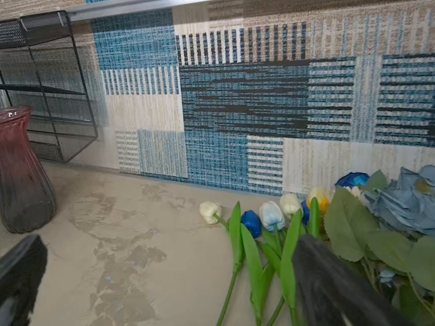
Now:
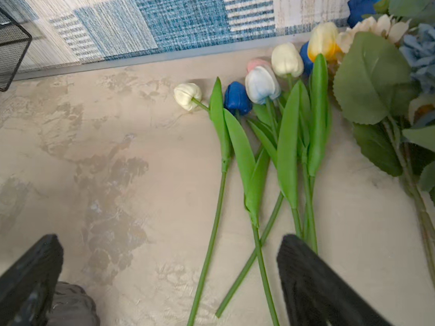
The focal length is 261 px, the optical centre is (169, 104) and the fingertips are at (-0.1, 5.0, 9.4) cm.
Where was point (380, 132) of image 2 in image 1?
[360, 269]
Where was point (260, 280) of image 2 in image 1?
out of view
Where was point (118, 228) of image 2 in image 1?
[127, 301]
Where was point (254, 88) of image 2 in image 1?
[267, 213]
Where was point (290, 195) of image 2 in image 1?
[290, 297]
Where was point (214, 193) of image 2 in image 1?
[223, 289]
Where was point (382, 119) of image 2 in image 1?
[360, 259]
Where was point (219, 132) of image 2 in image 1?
[234, 241]
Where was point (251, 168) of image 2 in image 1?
[258, 272]
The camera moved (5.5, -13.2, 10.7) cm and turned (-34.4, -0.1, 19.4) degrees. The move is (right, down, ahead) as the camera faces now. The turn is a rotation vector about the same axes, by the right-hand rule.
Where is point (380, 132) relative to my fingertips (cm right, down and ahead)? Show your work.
Same point in image 1: (360, 269)
Lens distortion: small, but non-square pixels can throw off triangulation
Depth ≈ 25.7 cm
Right of the camera ≈ 20.9 cm
Down from the camera ≈ 2.5 cm
From the fingertips = (right, down, depth) − fingertips = (20.9, 2.5, 25.7) − (-0.1, 5.0, 9.4) = (21.0, -2.5, 16.3) cm
Between the fingers? no
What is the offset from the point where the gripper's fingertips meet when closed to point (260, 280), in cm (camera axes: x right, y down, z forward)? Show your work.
Same point in image 1: out of view, so can't triangulate
Depth ≈ 24.5 cm
Right of the camera ≈ 8.6 cm
Down from the camera ≈ 15.5 cm
From the fingertips = (right, down, depth) − fingertips = (8.6, 15.5, 24.5) − (-0.1, 5.0, 9.4) = (8.7, 10.5, 15.1) cm
Between the fingers? no
